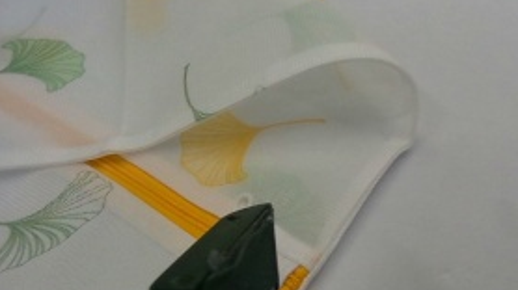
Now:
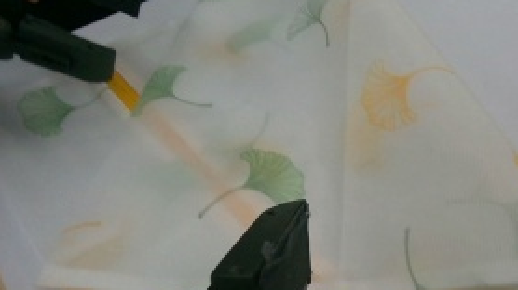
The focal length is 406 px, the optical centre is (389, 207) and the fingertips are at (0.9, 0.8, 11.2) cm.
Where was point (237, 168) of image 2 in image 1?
out of view
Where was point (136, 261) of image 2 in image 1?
out of view
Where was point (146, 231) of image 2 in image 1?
out of view
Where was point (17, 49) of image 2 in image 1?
out of view
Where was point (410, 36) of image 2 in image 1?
out of view
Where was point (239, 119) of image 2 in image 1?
[6, 16]
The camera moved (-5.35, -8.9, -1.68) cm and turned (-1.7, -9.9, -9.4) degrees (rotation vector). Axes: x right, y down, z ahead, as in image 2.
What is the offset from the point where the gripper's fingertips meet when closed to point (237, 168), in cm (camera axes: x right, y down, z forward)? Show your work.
In image 1: out of view, so can't triangulate
Estimated depth: about 25.3 cm
Right of the camera = (x - centre x) * depth / focal length = (237 - 389) * 25.3 / 406 = -9.5 cm
Down from the camera = (y - centre y) * depth / focal length = (168 - 207) * 25.3 / 406 = -2.4 cm
Offset = (right, down, depth) - fingertips = (-9.5, -2.4, 25.3) - (0.9, 0.8, 11.2) = (-10.4, -3.2, 14.1) cm
Is that point where the fingertips would close? no
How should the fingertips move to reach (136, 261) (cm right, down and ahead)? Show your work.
In image 1: out of view, so can't triangulate
Estimated depth: about 22.0 cm
Right of the camera = (x - centre x) * depth / focal length = (136 - 389) * 22.0 / 406 = -13.7 cm
Down from the camera = (y - centre y) * depth / focal length = (261 - 207) * 22.0 / 406 = 2.9 cm
Offset = (right, down, depth) - fingertips = (-13.7, 2.9, 22.0) - (0.9, 0.8, 11.2) = (-14.6, 2.1, 10.8) cm
Is that point where the fingertips would close? no
